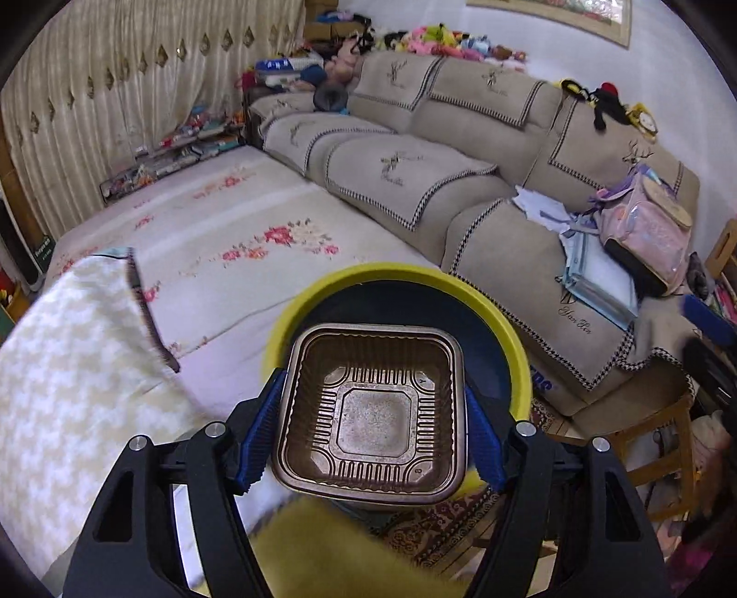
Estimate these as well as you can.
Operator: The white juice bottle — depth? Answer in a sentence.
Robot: I can't find the white juice bottle in this picture.
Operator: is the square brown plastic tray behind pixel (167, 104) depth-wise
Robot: No
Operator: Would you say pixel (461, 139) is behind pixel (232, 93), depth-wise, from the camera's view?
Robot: No
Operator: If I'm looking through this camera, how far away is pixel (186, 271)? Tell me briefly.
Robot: Close to 92.2 centimetres.
